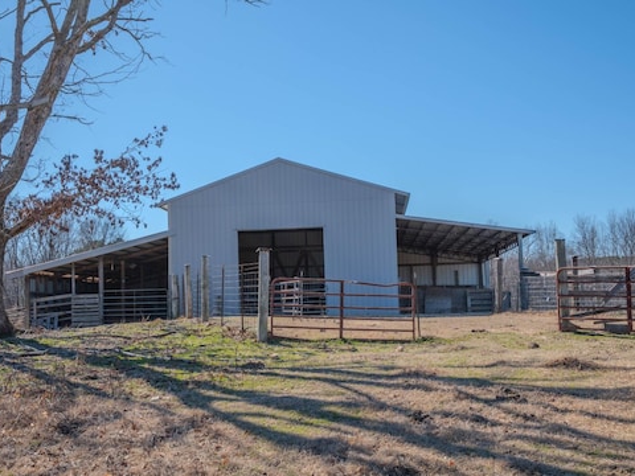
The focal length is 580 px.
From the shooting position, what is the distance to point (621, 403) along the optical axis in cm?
573

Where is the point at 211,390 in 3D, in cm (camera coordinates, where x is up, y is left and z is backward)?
(-174, 122, -654)

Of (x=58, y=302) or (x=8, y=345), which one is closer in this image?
(x=8, y=345)

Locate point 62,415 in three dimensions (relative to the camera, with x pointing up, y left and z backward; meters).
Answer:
(-1.73, 2.48, -5.48)

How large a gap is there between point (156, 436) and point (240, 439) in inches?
28.9

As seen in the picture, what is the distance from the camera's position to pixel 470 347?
9838mm

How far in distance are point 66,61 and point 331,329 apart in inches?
317

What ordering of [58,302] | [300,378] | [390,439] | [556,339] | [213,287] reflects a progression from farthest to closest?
[58,302] → [213,287] → [556,339] → [300,378] → [390,439]

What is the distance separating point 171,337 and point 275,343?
230cm

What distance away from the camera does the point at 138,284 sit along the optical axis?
31.9 metres

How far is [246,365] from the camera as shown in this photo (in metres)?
8.00

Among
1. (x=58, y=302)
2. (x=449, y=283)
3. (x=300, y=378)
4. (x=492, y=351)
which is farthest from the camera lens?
(x=449, y=283)

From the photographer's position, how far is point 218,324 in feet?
45.2

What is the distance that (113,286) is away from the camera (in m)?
34.0

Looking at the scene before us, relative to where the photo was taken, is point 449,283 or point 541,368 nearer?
point 541,368

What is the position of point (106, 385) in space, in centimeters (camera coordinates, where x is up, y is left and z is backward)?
(-178, 255, -683)

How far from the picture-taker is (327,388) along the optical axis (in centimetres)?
657

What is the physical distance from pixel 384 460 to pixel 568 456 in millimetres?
1359

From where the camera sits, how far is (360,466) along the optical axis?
4242 millimetres

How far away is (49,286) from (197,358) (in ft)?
78.7

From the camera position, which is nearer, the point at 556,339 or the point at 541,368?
the point at 541,368

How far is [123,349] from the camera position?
9.67m

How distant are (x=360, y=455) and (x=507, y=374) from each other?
10.9 ft
